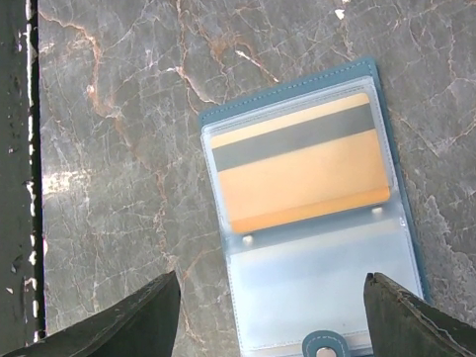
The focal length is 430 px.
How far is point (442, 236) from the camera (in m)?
0.212
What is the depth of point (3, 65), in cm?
30.2
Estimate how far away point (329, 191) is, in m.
0.215
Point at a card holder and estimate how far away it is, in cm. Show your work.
Position in the image: (313, 213)
Edges: (225, 254), (410, 217)
Apparent span = √((410 - 225)² + (254 - 217)²) = 189 px
Physical span ≈ 9.8 cm
Distance = focal length × physical span / apparent span = 430 × 9.8 / 189 = 22.3 cm
